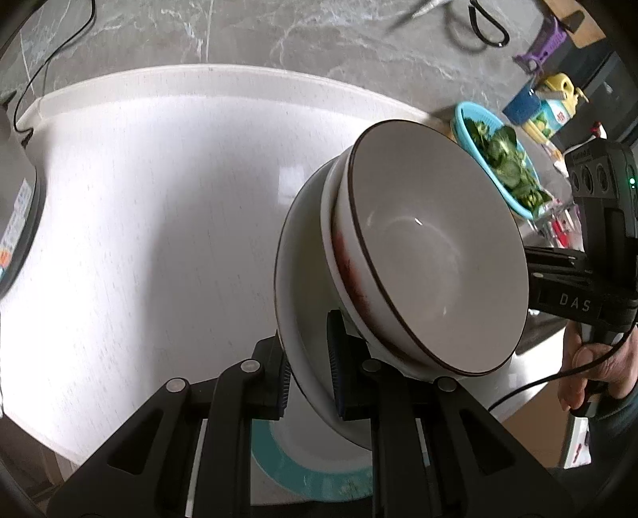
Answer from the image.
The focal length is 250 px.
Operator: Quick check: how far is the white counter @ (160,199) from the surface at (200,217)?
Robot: ~0.070 m
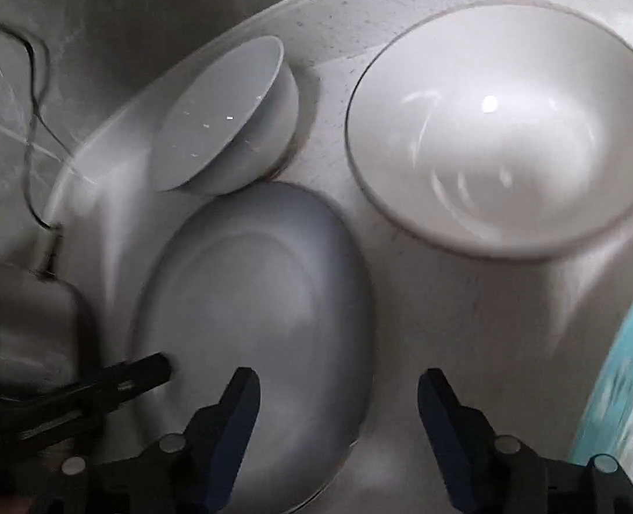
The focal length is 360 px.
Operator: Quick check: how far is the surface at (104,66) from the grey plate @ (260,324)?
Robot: ~0.292 m
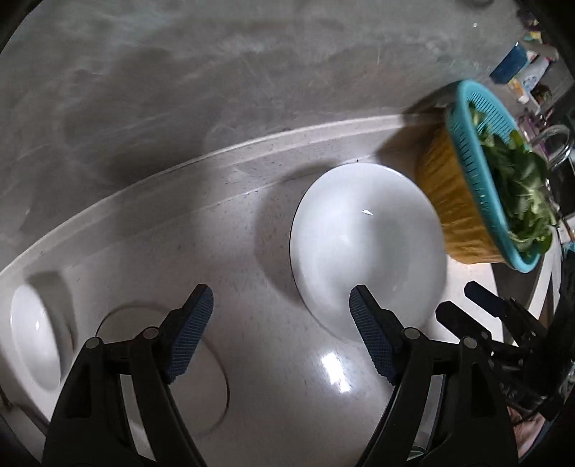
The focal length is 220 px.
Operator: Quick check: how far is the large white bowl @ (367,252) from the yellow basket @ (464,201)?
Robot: ~0.142 m
